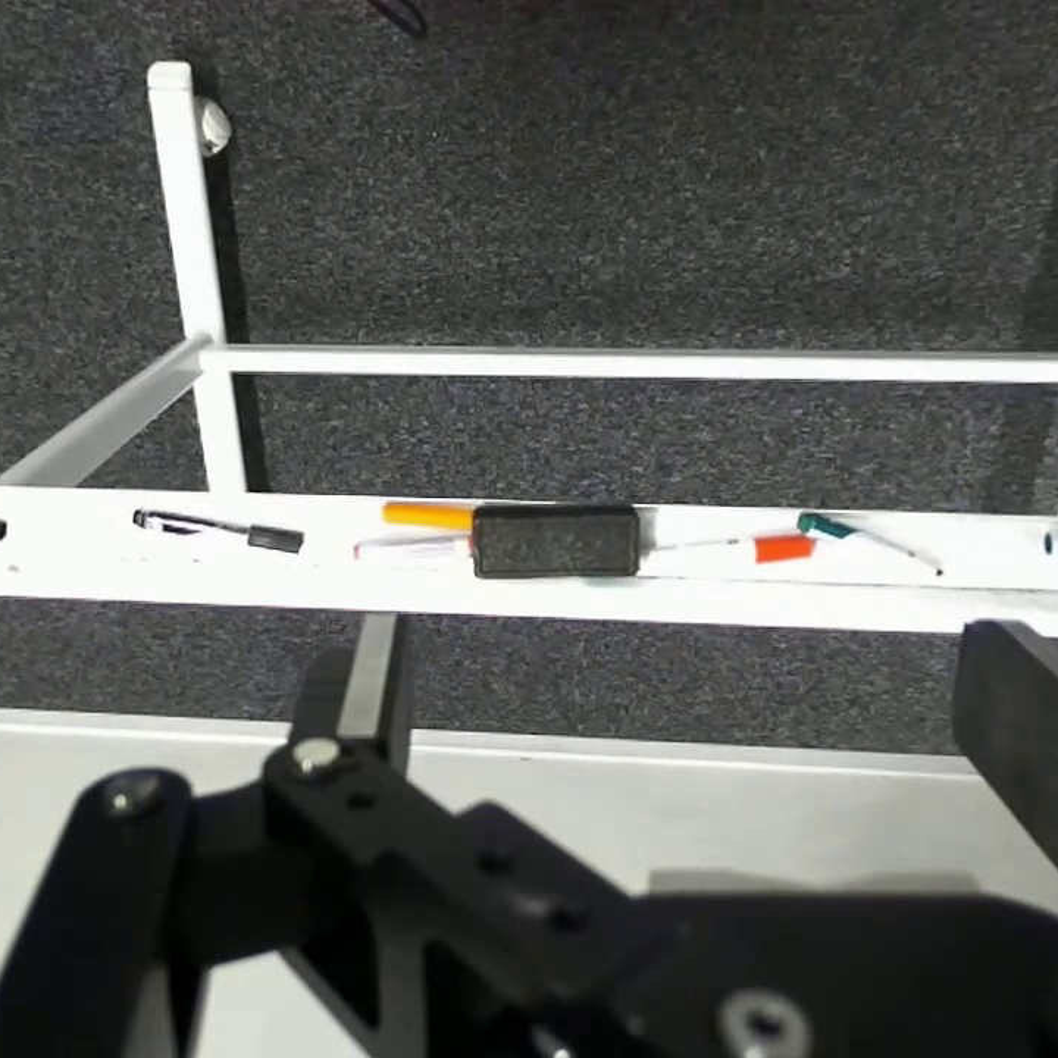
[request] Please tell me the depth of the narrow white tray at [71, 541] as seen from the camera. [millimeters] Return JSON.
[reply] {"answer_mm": 833}
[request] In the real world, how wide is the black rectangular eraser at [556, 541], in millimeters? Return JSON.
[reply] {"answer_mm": 57}
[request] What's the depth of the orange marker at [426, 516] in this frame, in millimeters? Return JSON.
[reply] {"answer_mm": 787}
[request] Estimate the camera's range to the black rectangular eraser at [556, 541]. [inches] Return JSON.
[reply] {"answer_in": 30.2}
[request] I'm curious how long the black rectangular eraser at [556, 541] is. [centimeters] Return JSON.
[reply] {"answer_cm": 13.2}
